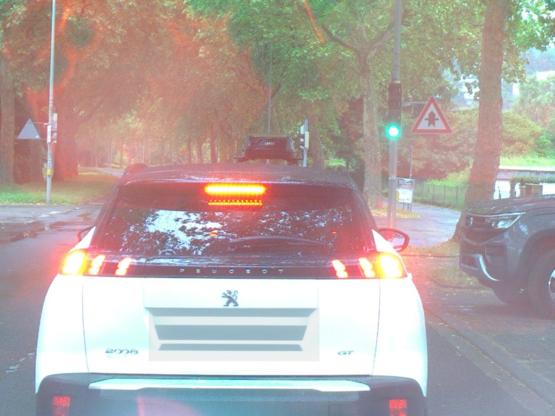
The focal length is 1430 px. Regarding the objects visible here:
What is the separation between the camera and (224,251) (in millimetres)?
6024

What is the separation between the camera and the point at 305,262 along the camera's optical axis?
5.99 meters

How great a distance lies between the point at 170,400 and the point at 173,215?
2.51 ft

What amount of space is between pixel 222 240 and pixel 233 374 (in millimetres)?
554

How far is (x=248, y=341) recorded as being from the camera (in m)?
5.96

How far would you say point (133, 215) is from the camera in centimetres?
604

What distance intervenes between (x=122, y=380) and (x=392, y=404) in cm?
114

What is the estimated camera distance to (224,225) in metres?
6.00

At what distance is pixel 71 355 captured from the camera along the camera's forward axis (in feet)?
19.9

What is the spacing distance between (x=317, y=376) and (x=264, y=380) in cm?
22

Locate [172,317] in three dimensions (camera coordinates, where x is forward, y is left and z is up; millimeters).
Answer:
(5973, 437, -454)

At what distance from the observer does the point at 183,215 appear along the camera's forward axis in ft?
19.7

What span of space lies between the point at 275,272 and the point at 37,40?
6192 centimetres

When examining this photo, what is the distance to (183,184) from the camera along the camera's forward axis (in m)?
6.05

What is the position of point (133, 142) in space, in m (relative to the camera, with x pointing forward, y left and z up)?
(6.10, 0.61, 0.28)

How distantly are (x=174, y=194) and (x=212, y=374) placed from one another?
76 centimetres

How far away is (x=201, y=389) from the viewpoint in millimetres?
5946

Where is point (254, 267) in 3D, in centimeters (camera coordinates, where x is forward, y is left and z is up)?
(597, 10, -25)
